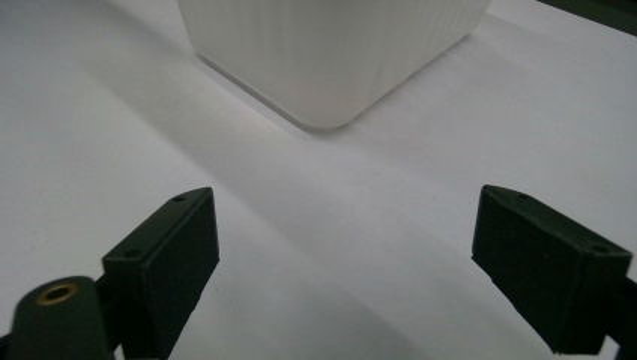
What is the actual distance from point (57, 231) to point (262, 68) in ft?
0.390

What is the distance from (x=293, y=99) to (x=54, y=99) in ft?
0.433

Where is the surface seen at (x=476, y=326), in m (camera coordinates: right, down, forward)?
(0.064, 0.059, 0.130)

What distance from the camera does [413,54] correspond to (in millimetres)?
203

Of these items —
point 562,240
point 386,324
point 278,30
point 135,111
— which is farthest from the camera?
point 135,111

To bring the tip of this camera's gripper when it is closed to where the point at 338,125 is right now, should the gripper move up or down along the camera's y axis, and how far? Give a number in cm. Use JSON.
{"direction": "up", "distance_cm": 3.7}

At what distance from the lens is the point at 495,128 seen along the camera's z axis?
0.213m

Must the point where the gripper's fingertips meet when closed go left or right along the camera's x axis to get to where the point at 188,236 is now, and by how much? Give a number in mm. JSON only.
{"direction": "left", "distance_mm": 40}

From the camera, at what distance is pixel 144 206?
14.5 centimetres

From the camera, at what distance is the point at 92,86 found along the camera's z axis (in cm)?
18.9

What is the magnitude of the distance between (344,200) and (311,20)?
0.082 m

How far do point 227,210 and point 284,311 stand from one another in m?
0.052

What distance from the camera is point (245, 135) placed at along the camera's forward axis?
179 mm

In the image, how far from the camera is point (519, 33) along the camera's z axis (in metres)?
0.308

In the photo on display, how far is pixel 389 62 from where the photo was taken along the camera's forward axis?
0.179 meters

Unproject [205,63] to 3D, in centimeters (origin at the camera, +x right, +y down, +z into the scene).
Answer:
(-7.4, -7.6, 21.4)

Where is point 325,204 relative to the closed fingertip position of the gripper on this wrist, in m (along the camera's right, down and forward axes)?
(-0.005, 0.006, 0.045)

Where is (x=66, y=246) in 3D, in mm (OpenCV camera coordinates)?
(-100, 27, 129)

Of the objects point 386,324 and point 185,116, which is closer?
point 386,324

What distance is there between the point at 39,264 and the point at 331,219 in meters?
0.117

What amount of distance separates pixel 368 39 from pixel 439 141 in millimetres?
83

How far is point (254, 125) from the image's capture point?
0.185m

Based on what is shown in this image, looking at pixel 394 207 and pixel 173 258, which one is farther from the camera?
pixel 394 207

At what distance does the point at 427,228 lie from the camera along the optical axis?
156 mm

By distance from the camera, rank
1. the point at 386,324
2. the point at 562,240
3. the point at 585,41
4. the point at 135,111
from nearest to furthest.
the point at 562,240
the point at 386,324
the point at 135,111
the point at 585,41

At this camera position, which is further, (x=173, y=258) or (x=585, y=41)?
(x=585, y=41)

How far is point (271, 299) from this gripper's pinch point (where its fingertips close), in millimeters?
50
